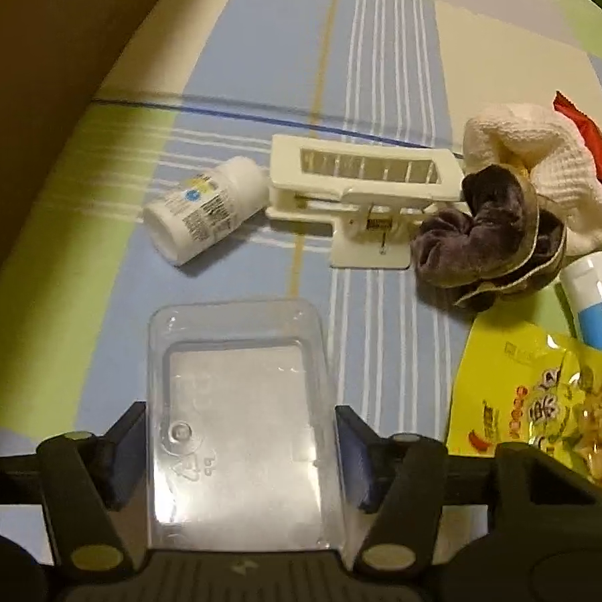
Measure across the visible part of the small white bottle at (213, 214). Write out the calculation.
Physical span ≈ 2.6 cm
Edges: (192, 178), (226, 236)
Span in pixels = sqrt((226 - 192)^2 + (236 - 178)^2) = 67 px
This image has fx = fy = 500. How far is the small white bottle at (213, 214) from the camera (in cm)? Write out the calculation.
Distance = focal length * physical span / span in pixels = 500 * 2.6 / 67 = 19.4 cm
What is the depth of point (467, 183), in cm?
17.8
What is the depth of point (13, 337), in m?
0.176
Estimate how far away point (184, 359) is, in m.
0.135
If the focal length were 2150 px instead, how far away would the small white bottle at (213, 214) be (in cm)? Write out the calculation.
Distance = focal length * physical span / span in pixels = 2150 * 2.6 / 67 = 83.4 cm
